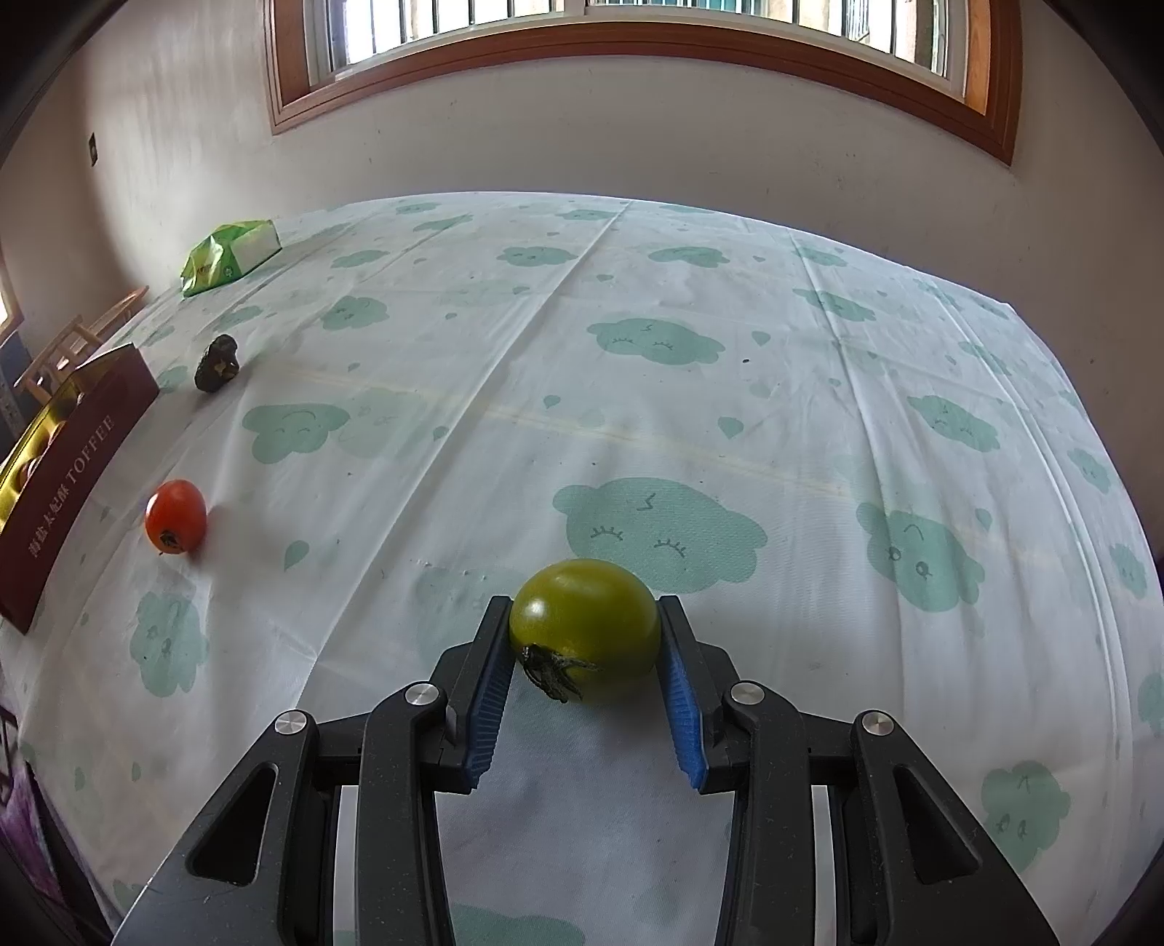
The span of the tomato at (583, 622) from edge to edge is 36mm.
As far as I can tell, the tomato at (583, 622) is 98mm from the camera.
